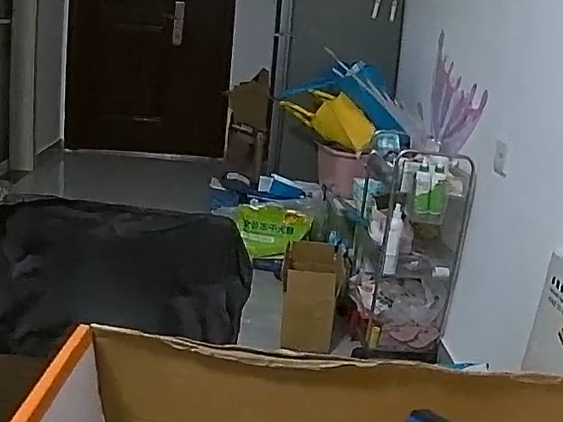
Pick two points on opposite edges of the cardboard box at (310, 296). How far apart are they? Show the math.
Real size ≈ 16.7 cm
Edges: (283, 294), (337, 299)
Size in pixels = √((337 - 283)² + (299 - 294)²) = 54 px
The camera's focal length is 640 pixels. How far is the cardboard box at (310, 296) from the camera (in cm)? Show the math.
Distance = focal length × real size / size in pixels = 640 × 16.7 / 54 = 197.9 cm
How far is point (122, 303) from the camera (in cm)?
110.7
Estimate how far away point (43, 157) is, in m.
4.344
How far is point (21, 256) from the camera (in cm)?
112.6
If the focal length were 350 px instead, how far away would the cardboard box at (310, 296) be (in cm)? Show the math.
Distance = focal length × real size / size in pixels = 350 × 16.7 / 54 = 108.2 cm
